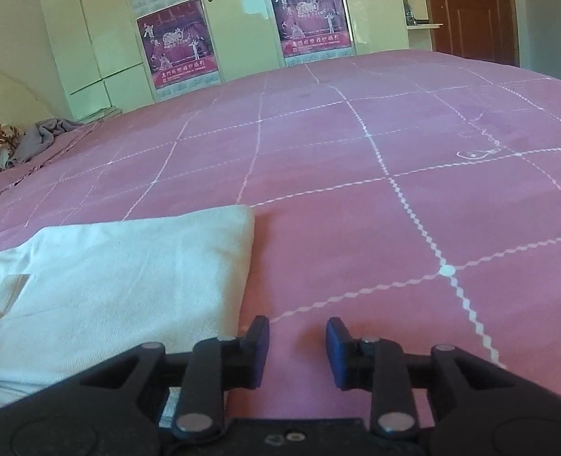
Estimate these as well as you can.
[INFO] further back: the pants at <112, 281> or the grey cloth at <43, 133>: the grey cloth
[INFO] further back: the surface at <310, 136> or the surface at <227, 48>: the surface at <227, 48>
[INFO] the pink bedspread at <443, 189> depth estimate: 0.27 metres
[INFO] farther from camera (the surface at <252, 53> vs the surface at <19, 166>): the surface at <252, 53>
